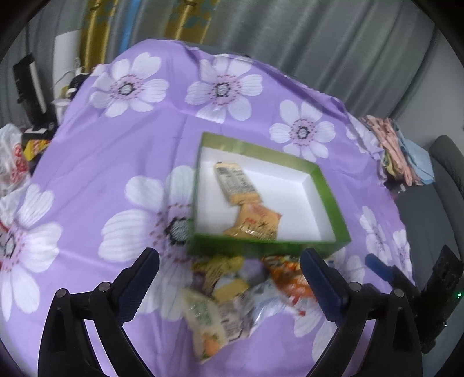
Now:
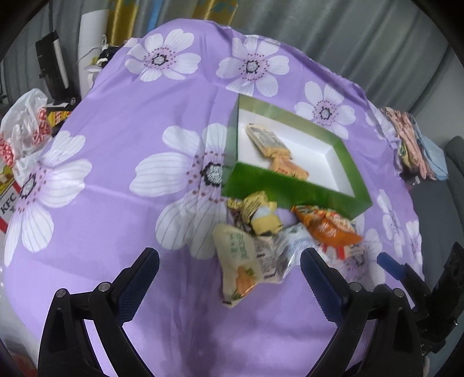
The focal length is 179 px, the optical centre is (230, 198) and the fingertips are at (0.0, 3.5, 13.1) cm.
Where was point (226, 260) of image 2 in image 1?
[193, 325]
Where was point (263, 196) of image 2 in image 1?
[225, 263]
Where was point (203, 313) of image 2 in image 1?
[178, 368]
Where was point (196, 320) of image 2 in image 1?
[172, 373]
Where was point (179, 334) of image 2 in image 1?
out of view
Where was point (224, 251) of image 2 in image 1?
[191, 317]
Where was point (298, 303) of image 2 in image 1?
[269, 350]
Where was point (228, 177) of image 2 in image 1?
[191, 238]
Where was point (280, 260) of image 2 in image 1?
[247, 318]
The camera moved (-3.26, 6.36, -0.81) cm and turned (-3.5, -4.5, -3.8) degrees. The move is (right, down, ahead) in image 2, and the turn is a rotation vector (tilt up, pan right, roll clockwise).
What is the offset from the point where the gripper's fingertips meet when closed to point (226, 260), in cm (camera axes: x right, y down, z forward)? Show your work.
Same point in image 1: (193, 325)
Lens distortion: too large to triangulate
Estimated depth ~ 17.8 cm
Right of the camera ~ -0.4 cm
Down from the camera ~ 6.4 cm
Offset = (right, down, depth) - fingertips = (-0.4, 6.4, 17.8) - (0.0, 3.5, 13.1) = (-0.4, 2.9, 4.7) cm
Between the fingers? no
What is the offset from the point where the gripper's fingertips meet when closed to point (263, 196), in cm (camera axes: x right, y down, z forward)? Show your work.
Same point in image 1: (225, 263)
Lens distortion: small
Without the rotation = (225, 263) rotated by (3.5, 4.5, 3.8) degrees = (235, 251)
Shift in y = 251 - 196 = 55 px
Pixels from centre = 251 - 198 = 53 px
Depth = (focal length * move down - pixels from centre * move ahead) / shift = (179 * 6.36 - 53 * (-0.81)) / 55 = (1138.44 - (-42.93)) / 55 = 1181.37 / 55 = 21.5 cm
Right of the camera = (x - centre x) * depth / focal length = (263 - 230) * 21.5 / 179 = 4.0 cm
Down from the camera = (y - centre y) * depth / focal length = (196 - 198) * 21.5 / 179 = -0.2 cm
Offset = (right, down, depth) - fingertips = (4.0, -0.2, 21.5) - (0.0, 3.5, 13.1) = (4.0, -3.7, 8.4) cm
Between the fingers? no
